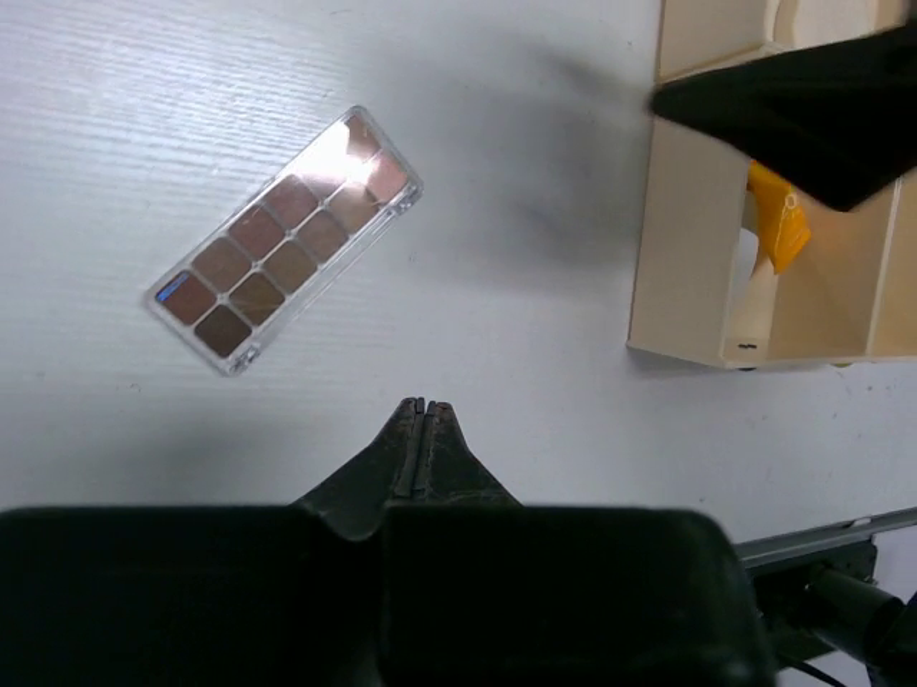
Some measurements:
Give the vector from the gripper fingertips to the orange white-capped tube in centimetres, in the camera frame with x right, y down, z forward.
(22.5, -9.5, 22.1)
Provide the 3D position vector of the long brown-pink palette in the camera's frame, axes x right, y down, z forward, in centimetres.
(-7.3, -4.2, 25.8)
